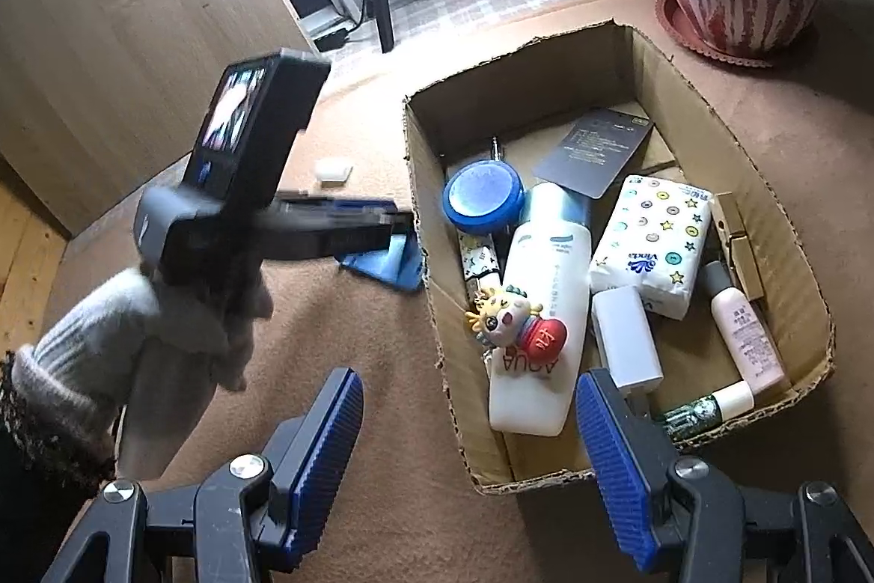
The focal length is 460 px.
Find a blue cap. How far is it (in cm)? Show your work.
Pixel: (484, 196)
Endpoints: (442, 197), (522, 197)
Span in pixels = 522 − 442 = 80 px
Actual span ≈ 4.8 cm
Distance = focal length × actual span / span in pixels = 460 × 4.8 / 80 = 27.6 cm
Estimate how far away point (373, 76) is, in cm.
44.3
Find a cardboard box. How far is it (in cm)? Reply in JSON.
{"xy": [525, 98], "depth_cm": 31.8}
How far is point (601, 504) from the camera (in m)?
0.199
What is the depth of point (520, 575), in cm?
19.3
